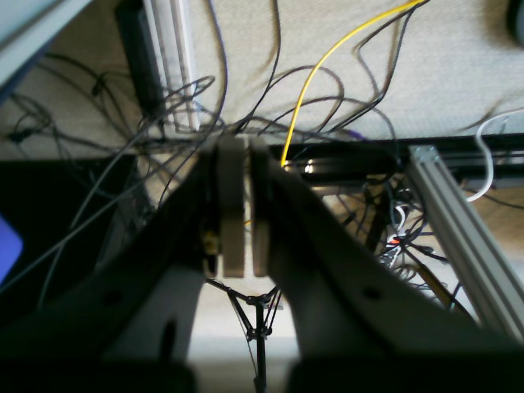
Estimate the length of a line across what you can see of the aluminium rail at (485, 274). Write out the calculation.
Actual size ≈ 8.0 cm
Endpoints: (464, 289), (506, 261)
Size in pixels = √((506 − 464)² + (289 − 261)²) = 50 px
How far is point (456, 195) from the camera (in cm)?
66.2
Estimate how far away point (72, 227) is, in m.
0.69
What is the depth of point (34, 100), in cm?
71.2
